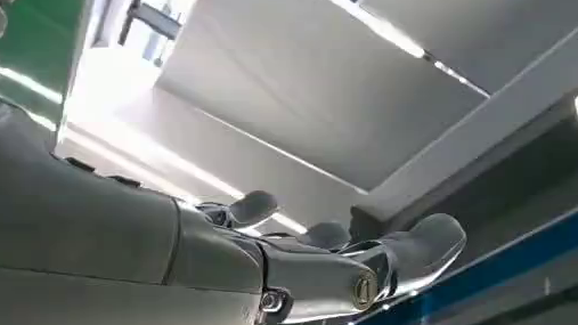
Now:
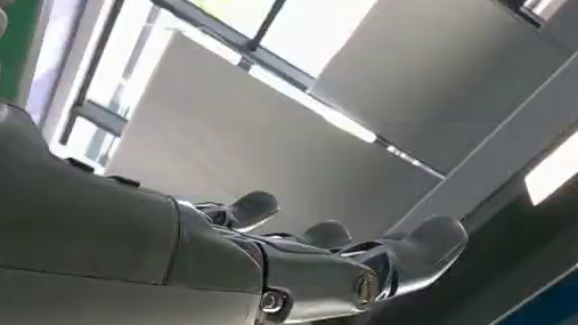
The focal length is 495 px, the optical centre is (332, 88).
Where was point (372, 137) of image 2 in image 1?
[420, 52]
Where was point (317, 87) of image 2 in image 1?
[367, 0]
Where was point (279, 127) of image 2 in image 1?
[328, 37]
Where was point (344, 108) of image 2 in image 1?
[394, 22]
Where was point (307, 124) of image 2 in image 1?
[355, 36]
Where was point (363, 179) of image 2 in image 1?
[407, 93]
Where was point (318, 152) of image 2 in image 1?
[365, 64]
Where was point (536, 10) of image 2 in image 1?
out of view
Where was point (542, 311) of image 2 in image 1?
[577, 227]
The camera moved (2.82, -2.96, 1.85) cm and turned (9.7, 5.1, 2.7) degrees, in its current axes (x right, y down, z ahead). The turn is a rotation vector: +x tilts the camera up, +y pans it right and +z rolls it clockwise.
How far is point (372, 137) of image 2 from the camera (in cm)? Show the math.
In image 1: (420, 52)
Lens distortion: small
Without the rotation = (420, 52) rotated by (-9.7, -5.1, -2.7) degrees = (375, 133)
Shift in y = 133 − 137 = -4 px, too small to triangulate
Estimated depth ≈ 380.9 cm
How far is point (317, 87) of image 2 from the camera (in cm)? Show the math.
In image 1: (367, 0)
Lens distortion: small
Without the rotation = (367, 0) rotated by (-9.7, -5.1, -2.7) degrees = (320, 84)
Shift in x = 320 − 317 = 3 px, too small to triangulate
Estimated depth ≈ 372.5 cm
